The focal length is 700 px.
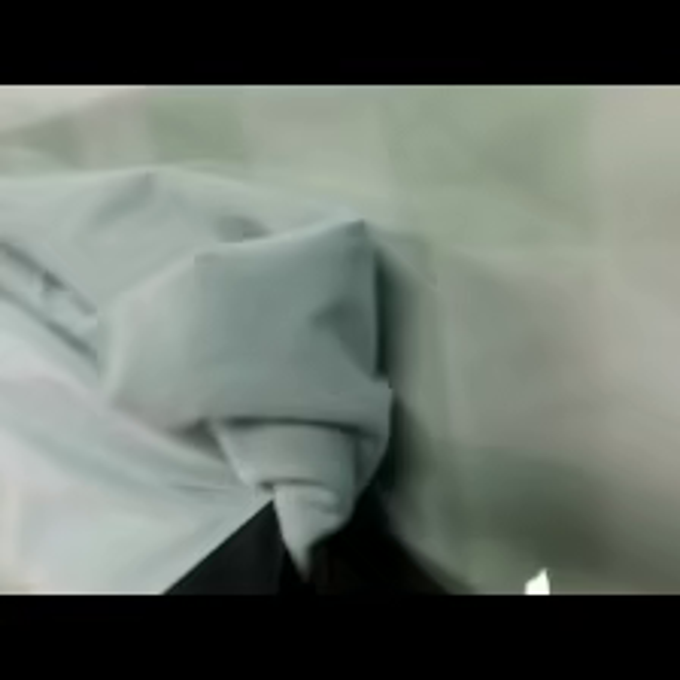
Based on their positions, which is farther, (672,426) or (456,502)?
(456,502)

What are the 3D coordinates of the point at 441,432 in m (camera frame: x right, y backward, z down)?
(0.030, -0.142, 0.011)

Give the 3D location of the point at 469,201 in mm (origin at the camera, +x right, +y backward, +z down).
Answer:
(30, -122, -31)

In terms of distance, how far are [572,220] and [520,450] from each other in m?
0.043

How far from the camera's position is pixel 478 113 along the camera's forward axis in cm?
11.5

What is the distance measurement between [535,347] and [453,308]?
18mm

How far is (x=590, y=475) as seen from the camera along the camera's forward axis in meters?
0.120

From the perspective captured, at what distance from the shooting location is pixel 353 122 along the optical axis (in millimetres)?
136

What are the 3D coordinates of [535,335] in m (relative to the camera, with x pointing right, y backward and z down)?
(0.041, -0.119, -0.007)

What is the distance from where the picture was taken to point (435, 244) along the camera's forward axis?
0.426 ft

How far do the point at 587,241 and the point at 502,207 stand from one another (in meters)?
0.016

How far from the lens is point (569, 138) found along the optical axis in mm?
105

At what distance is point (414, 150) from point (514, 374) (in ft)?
0.147

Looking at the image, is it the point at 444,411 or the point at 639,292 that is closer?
the point at 639,292

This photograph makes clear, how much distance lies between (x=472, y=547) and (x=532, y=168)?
3.05 inches

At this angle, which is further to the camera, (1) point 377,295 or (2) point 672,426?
(1) point 377,295

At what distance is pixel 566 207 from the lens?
10.8 cm

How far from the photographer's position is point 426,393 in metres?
0.142

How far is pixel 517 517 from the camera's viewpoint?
0.135m

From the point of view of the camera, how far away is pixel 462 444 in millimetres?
139

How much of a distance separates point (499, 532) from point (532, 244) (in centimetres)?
5.9
